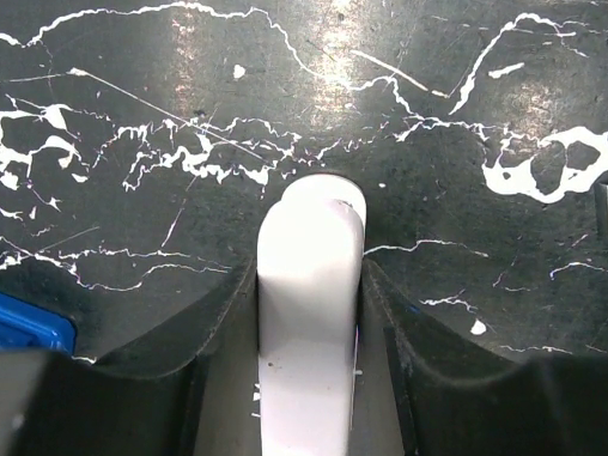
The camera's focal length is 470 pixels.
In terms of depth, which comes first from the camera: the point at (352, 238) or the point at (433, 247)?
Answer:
The point at (352, 238), I think.
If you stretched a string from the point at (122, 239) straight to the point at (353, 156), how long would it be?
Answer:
Estimated: 9.6 cm.
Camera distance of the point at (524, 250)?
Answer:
About 16.2 cm from the camera.
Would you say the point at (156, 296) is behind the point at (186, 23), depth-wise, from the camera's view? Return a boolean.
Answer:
true
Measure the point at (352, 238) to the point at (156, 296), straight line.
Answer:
The distance is about 10.1 cm.
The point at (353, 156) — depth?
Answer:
The depth is 16.3 cm.
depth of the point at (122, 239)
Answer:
Close to 18.6 cm.
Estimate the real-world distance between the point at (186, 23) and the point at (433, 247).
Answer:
Estimated: 11.7 cm.
